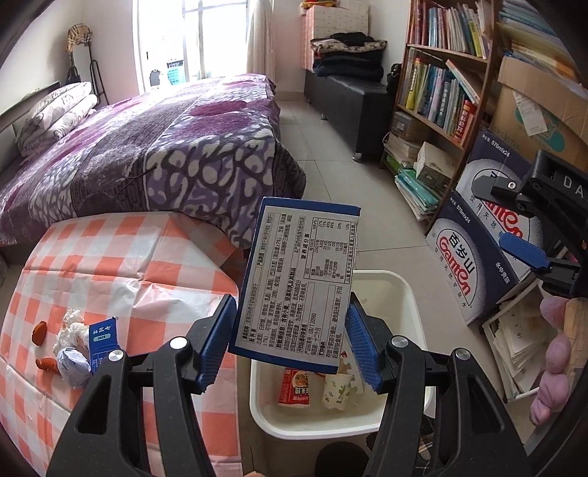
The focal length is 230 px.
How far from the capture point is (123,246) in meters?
0.332

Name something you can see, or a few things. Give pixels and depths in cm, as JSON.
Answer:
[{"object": "checked tablecloth", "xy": [110, 257], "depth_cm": 31.1}, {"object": "white bin", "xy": [412, 304], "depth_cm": 28.5}, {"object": "bed", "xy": [147, 146], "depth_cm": 41.6}, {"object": "blue-edged carton", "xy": [298, 282], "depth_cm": 11.2}]

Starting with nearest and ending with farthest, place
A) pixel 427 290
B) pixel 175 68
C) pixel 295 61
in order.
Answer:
pixel 427 290, pixel 295 61, pixel 175 68

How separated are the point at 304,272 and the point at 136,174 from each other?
46.5 cm

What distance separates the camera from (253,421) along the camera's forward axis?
205mm

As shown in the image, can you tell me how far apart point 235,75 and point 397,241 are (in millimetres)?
1534

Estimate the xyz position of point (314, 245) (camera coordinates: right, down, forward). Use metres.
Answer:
(0.013, 0.001, 0.118)

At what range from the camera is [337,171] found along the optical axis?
3.369 ft

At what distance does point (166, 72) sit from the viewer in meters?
2.614

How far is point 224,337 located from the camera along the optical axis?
0.091 metres

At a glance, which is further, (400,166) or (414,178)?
(400,166)

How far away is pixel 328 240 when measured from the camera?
11.8cm

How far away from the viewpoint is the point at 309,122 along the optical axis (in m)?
1.512

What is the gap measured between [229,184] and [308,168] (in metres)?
0.699

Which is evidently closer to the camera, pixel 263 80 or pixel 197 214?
pixel 197 214

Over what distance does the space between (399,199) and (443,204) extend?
27.3 cm

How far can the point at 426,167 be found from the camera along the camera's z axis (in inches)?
25.28

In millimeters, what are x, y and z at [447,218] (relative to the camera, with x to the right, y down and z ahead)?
(514, -79, 603)
